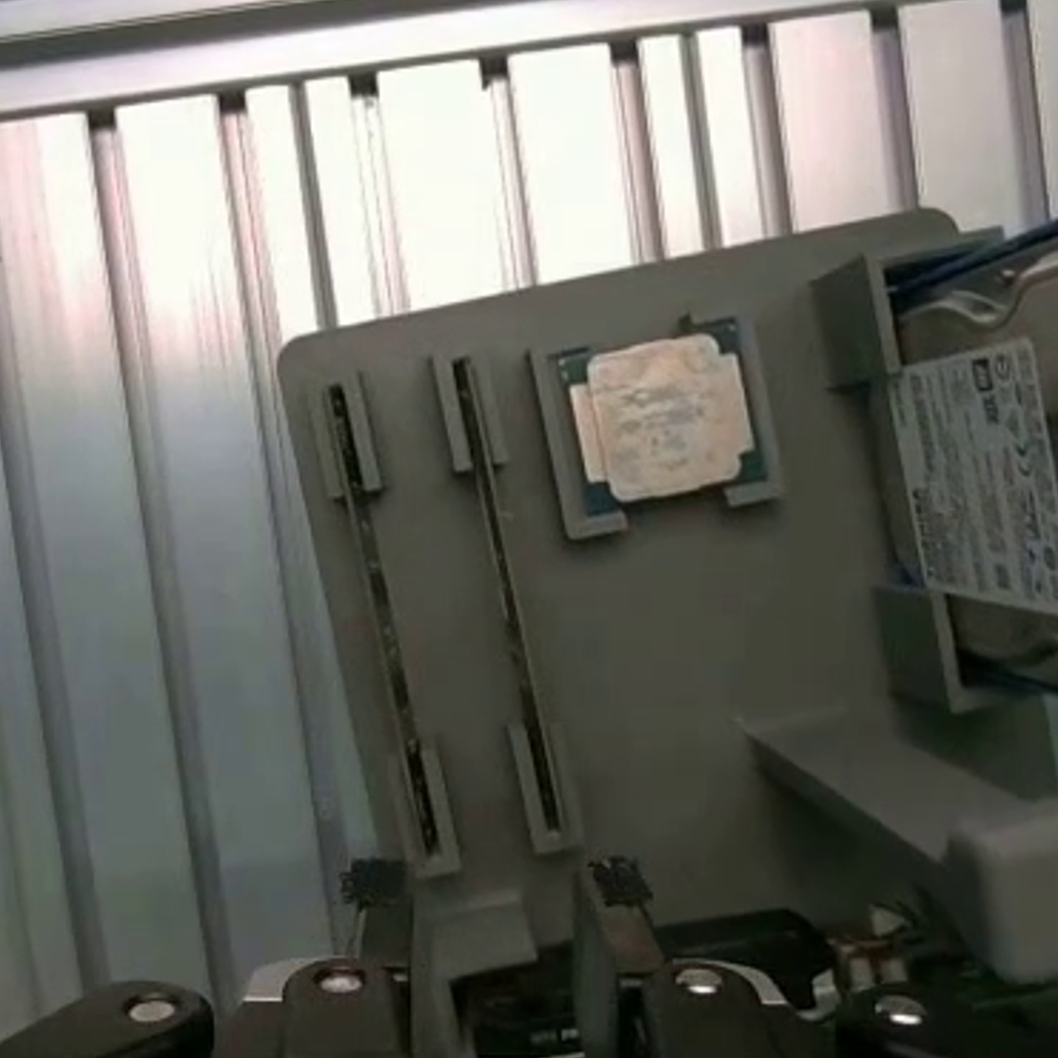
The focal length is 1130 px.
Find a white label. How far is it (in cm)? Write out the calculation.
Location: (968, 409)
Endpoints: (958, 356), (1004, 603)
Apparent size = sqrt((1004 - 958)^2 + (603 - 356)^2) = 251 px
Actual size ≈ 6.1 cm
Distance from the camera = focal length * actual size / apparent size = 1130 * 6.1 / 251 = 27.5 cm
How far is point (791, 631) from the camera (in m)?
0.334
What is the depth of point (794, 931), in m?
0.292
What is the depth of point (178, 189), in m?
0.337
